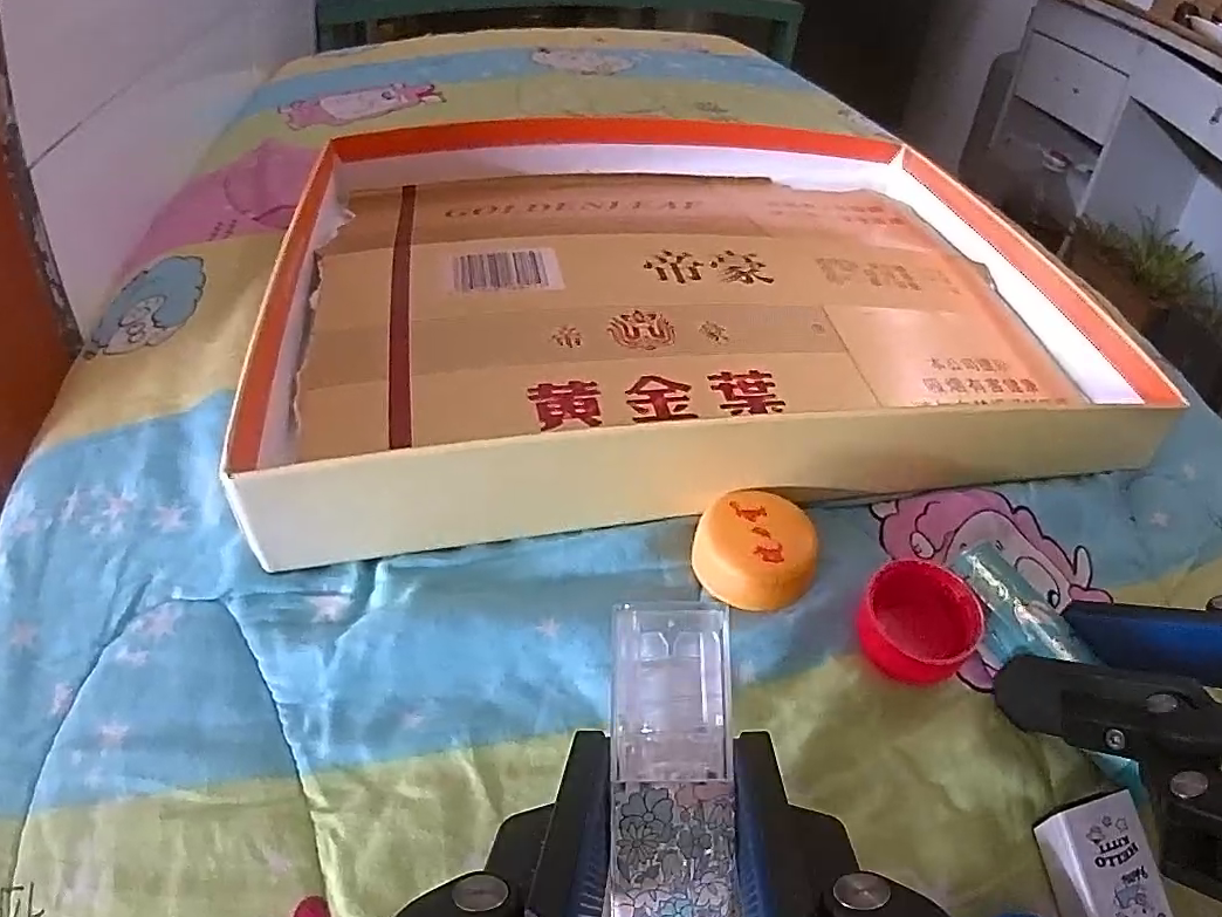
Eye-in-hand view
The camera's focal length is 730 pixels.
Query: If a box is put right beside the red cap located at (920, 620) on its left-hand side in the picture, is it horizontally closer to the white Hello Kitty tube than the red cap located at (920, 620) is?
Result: No
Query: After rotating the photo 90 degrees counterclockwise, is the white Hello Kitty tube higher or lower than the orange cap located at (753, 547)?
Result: Higher
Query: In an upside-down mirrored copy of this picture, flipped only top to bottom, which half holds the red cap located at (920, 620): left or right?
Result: Right
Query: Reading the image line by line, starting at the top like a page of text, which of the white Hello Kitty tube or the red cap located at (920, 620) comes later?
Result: The white Hello Kitty tube
